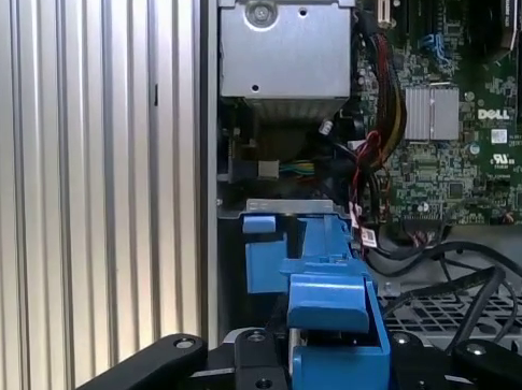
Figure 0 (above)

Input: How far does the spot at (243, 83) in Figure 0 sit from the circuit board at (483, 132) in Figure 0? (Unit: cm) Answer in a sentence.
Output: The 3D distance between the circuit board at (483, 132) in Figure 0 and the spot at (243, 83) in Figure 0 comes to 23.6cm.
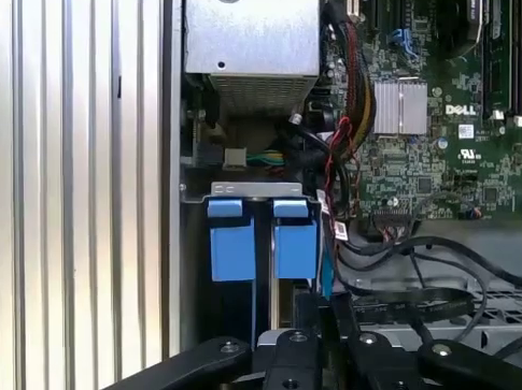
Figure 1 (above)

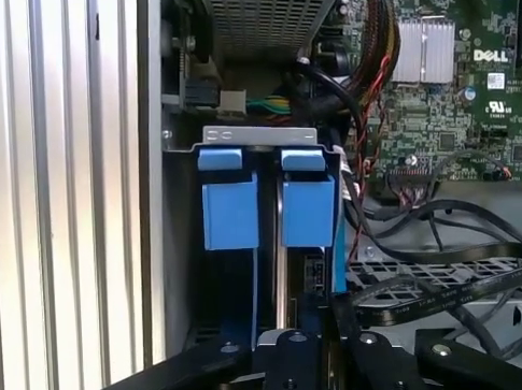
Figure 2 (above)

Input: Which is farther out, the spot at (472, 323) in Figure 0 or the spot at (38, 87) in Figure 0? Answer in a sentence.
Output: Between the spot at (472, 323) in Figure 0 and the spot at (38, 87) in Figure 0, the more distant from the lens is the spot at (38, 87) in Figure 0.
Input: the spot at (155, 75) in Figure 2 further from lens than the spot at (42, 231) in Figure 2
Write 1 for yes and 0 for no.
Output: 0
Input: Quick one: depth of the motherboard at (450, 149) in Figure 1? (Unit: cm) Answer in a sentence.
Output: The range from the camera to the motherboard at (450, 149) in Figure 1 is 34.6cm.
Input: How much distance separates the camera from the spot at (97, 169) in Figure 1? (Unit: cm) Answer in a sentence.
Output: The spot at (97, 169) in Figure 1 appears at a camera distance of 35.5cm.
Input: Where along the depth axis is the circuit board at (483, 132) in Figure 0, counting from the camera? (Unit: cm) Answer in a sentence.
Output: From where the picture was taken, the circuit board at (483, 132) in Figure 0 is about 34.0cm away.
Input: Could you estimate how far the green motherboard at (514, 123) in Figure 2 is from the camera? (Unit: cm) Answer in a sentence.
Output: The camera sees the green motherboard at (514, 123) in Figure 2 at a depth of 30.4cm.
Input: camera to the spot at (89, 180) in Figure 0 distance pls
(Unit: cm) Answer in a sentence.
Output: The camera sees the spot at (89, 180) in Figure 0 at a depth of 37.2cm.
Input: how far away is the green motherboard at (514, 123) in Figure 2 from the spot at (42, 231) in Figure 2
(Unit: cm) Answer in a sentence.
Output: In the real scene, the spot at (42, 231) in Figure 2 and the green motherboard at (514, 123) in Figure 2 are separated by 35.5cm, point to point.
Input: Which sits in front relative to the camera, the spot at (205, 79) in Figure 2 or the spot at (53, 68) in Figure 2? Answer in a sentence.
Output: Of the spot at (205, 79) in Figure 2 and the spot at (53, 68) in Figure 2, the shallower in depth is the spot at (205, 79) in Figure 2.
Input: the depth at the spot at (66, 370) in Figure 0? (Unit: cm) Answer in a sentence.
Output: The scene depth at the spot at (66, 370) in Figure 0 is 38.2cm.
